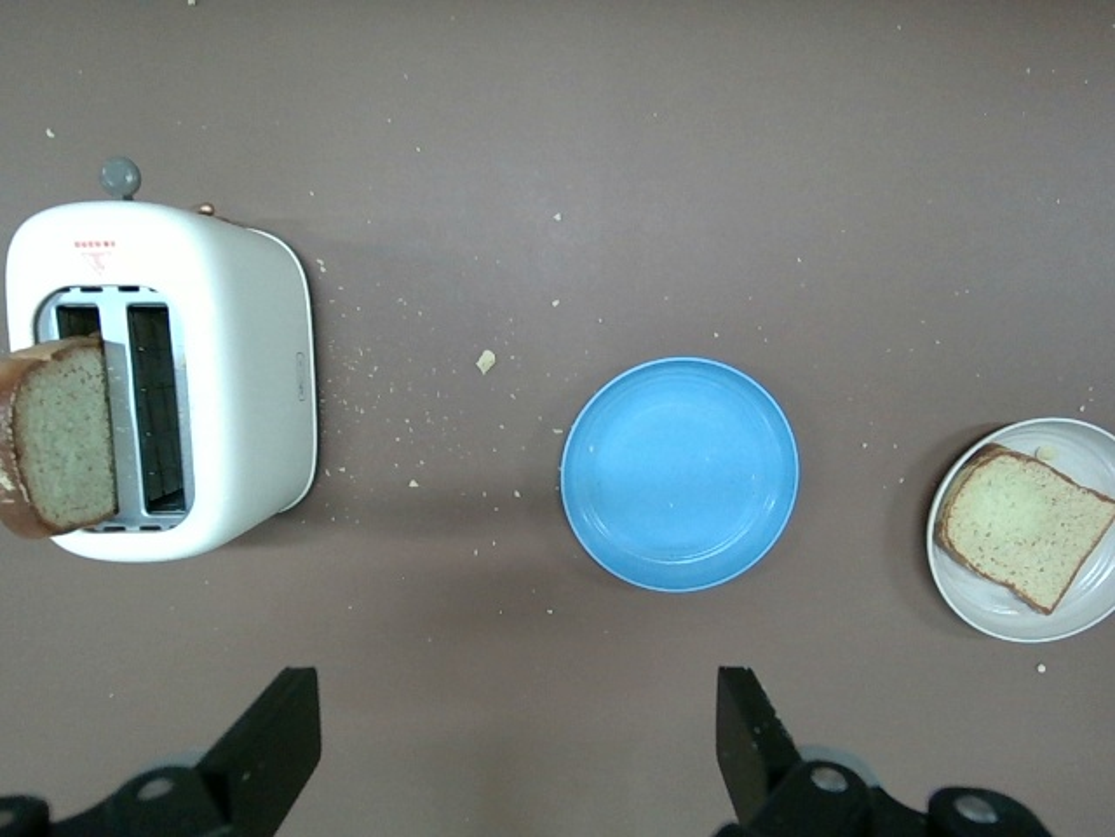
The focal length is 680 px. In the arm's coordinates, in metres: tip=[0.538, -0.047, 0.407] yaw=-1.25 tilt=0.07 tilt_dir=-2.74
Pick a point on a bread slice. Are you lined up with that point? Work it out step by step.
Bread slice: pixel (56, 426)
Spot straight below the gripper: (548, 422)
Error right in the image ≈ -0.264 m
Error up in the image ≈ 0.035 m
Image right, in the arm's axes = (cos(yaw), sin(yaw)) = (cos(-1.25), sin(-1.25)) = (0.315, -0.949)
Image up, in the arm's axes = (-sin(yaw), cos(yaw)) = (0.949, 0.315)
Move = error right × image right + error up × image up = -0.264 × (0.315, -0.949) + 0.035 × (0.949, 0.315) = (-0.050, 0.262) m
New position = tip + move = (0.538, -0.047) + (-0.050, 0.262) = (0.488, 0.215) m
Length of the move = √((-0.050)² + 0.262²) = 0.267 m
Lined up (within 0.02 m)? 0.267 ≥ 0.02, so no
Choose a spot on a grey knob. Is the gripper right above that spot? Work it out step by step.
Grey knob: pixel (122, 178)
Spot straight below the gripper: (548, 422)
Error right in the image ≈ -0.254 m
Error up in the image ≈ 0.177 m
Image right, in the arm's axes = (cos(yaw), sin(yaw)) = (cos(-1.25), sin(-1.25)) = (0.315, -0.949)
Image up, in the arm's axes = (-sin(yaw), cos(yaw)) = (0.949, 0.315)
Move = error right × image right + error up × image up = -0.254 × (0.315, -0.949) + 0.177 × (0.949, 0.315) = (0.088, 0.297) m
New position = tip + move = (0.538, -0.047) + (0.088, 0.297) = (0.626, 0.250) m
Length of the move = √(0.088² + 0.297²) = 0.310 m
Lined up (within 0.02 m)? 0.310 ≥ 0.02, so no
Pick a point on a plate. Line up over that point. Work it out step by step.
Plate: pixel (680, 462)
Spot straight below the gripper: (548, 422)
Error right in the image ≈ 0.111 m
Error up in the image ≈ -0.036 m
Image right, in the arm's axes = (cos(yaw), sin(yaw)) = (cos(-1.25), sin(-1.25)) = (0.315, -0.949)
Image up, in the arm's axes = (-sin(yaw), cos(yaw)) = (0.949, 0.315)
Move = error right × image right + error up × image up = 0.111 × (0.315, -0.949) + (-0.036) × (0.949, 0.315) = (0.001, -0.117) m
New position = tip + move = (0.538, -0.047) + (0.001, -0.117) = (0.539, -0.164) m
Length of the move = √(0.001² + (-0.117)²) = 0.117 m
Lined up before the move (within 0.02 m)? 0.117 ≥ 0.02, so no
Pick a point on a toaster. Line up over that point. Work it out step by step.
Toaster: pixel (195, 297)
Spot straight below the gripper: (548, 422)
Error right in the image ≈ -0.206 m
Error up in the image ≈ 0.104 m
Image right, in the arm's axes = (cos(yaw), sin(yaw)) = (cos(-1.25), sin(-1.25)) = (0.315, -0.949)
Image up, in the arm's axes = (-sin(yaw), cos(yaw)) = (0.949, 0.315)
Move = error right × image right + error up × image up = -0.206 × (0.315, -0.949) + 0.104 × (0.949, 0.315) = (0.034, 0.228) m
New position = tip + move = (0.538, -0.047) + (0.034, 0.228) = (0.572, 0.181) m
Length of the move = √(0.034² + 0.228²) = 0.231 m
Lined up before the move (within 0.02 m)? 0.231 ≥ 0.02, so no
